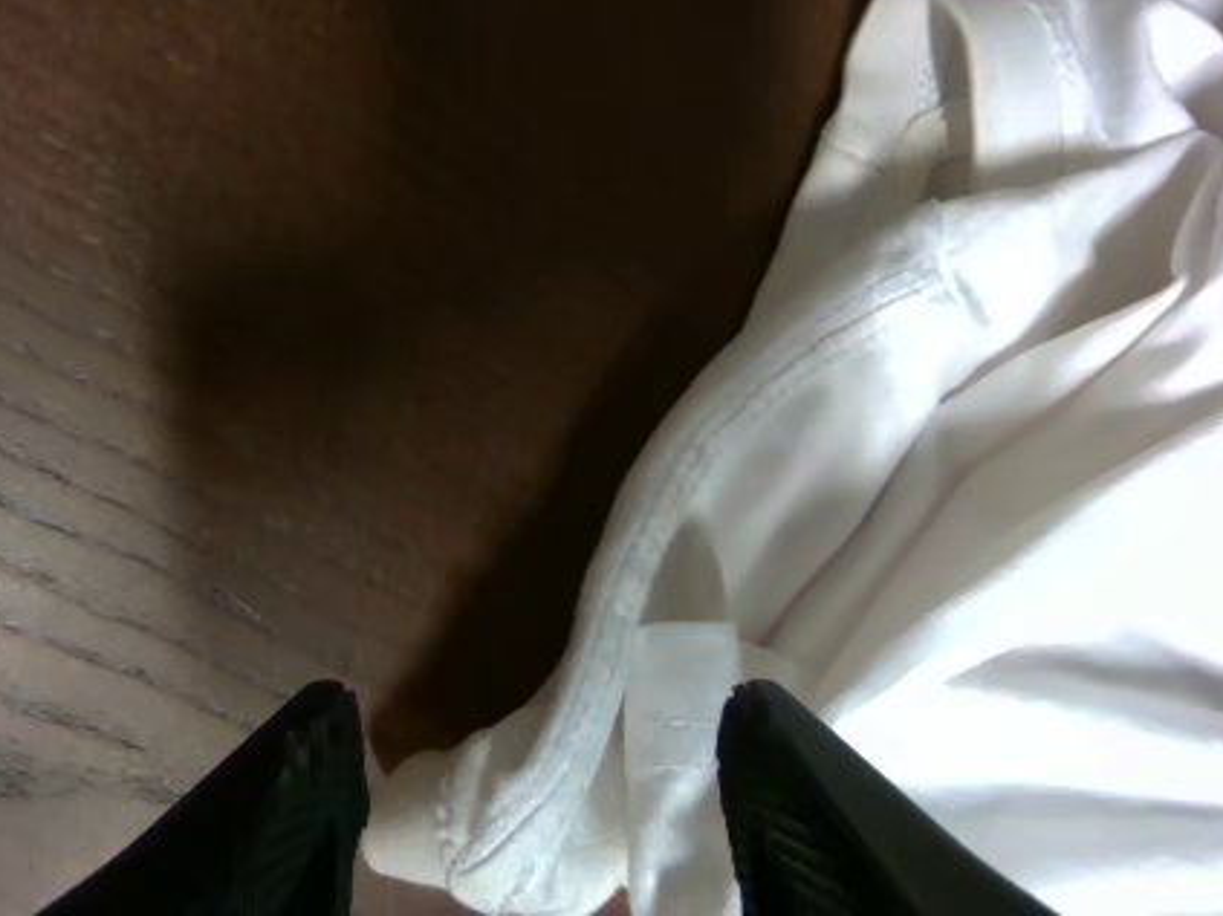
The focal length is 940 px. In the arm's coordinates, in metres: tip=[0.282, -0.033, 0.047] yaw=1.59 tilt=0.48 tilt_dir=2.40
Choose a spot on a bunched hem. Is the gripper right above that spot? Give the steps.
Bunched hem: pixel (582, 741)
Going straight down, the gripper lands at: (413, 567)
Gap right in the picture ~ 0.014 m
Gap up in the picture ~ -0.014 m
Picture right, in the arm's axes = (cos(yaw), sin(yaw)) = (cos(1.59), sin(1.59)) = (-0.019, 1.000)
Picture up, in the arm's axes = (-sin(yaw), cos(yaw)) = (-1.000, -0.019)
Move = gap right * picture right + gap up * picture up = 0.014 * (-0.019, 1.000) + (-0.014) * (-1.000, -0.019) = (0.014, 0.014) m
Goal = tip + move = (0.282, -0.033) + (0.014, 0.014) = (0.296, -0.019) m
Length of the move = sqrt(0.014**2 + 0.014**2) = 0.01980 m
Lined up (within 0.02 m)? 0.01980 < 0.02, so yes
